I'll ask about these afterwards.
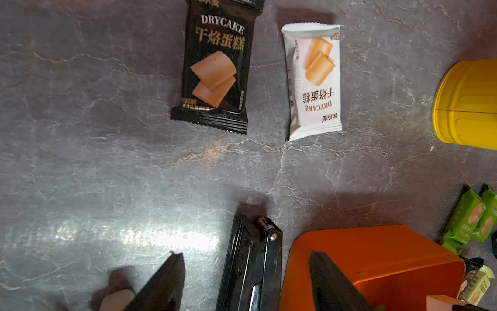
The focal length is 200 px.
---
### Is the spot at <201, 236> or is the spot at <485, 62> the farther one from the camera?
the spot at <485, 62>

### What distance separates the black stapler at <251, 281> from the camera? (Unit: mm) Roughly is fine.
about 165 mm

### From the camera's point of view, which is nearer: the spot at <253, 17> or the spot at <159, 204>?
the spot at <253, 17>

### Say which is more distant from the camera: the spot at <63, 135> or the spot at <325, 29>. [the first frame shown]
the spot at <325, 29>

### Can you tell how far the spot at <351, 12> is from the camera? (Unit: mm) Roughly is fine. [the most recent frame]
about 172 mm

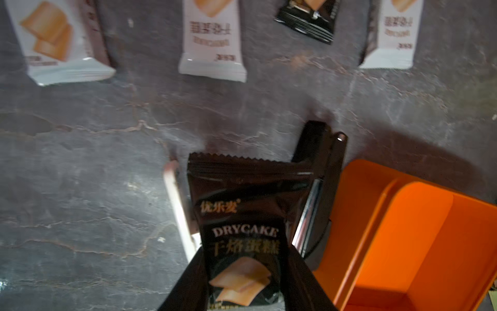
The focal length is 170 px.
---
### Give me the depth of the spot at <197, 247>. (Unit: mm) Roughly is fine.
about 154 mm

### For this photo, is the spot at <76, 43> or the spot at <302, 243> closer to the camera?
the spot at <76, 43>

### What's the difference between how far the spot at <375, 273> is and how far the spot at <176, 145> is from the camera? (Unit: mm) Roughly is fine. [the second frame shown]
about 80 mm

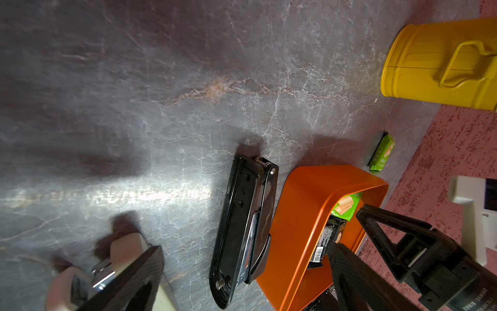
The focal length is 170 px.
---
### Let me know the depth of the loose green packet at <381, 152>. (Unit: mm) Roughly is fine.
about 346 mm

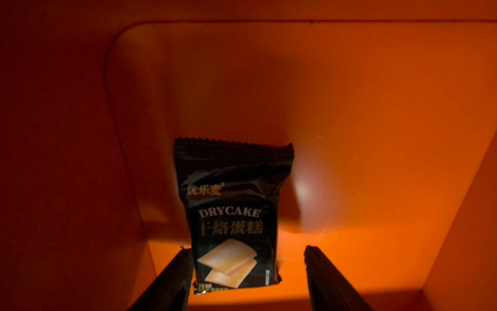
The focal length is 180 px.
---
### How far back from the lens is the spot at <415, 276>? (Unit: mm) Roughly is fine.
about 128 mm

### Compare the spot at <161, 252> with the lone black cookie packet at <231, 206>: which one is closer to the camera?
the lone black cookie packet at <231, 206>

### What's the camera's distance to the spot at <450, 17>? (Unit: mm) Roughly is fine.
about 72 mm

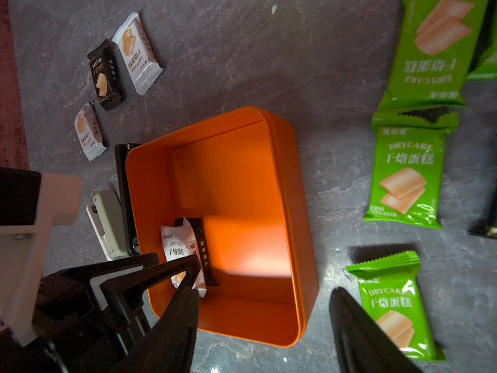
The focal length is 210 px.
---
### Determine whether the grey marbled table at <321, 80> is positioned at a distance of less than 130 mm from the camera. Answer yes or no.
no

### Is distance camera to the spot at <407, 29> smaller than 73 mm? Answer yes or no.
no

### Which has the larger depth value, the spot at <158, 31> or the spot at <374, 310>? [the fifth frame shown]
the spot at <158, 31>

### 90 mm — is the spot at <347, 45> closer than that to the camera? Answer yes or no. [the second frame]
no

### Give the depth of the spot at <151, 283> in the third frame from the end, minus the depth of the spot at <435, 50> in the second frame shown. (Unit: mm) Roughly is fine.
-100 mm

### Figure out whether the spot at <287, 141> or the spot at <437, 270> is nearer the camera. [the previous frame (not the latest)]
the spot at <287, 141>

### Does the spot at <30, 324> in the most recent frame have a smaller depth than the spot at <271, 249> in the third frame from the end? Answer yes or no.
yes

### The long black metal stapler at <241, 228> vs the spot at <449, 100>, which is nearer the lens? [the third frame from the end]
the long black metal stapler at <241, 228>

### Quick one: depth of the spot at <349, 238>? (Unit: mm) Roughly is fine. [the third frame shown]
about 323 mm

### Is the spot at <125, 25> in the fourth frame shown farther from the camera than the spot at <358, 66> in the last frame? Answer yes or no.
no

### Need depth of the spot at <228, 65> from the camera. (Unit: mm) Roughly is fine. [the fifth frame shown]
about 233 mm

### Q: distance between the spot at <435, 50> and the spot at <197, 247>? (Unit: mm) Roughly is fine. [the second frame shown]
about 305 mm

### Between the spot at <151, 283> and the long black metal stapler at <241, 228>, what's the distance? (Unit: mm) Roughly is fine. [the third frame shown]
about 85 mm

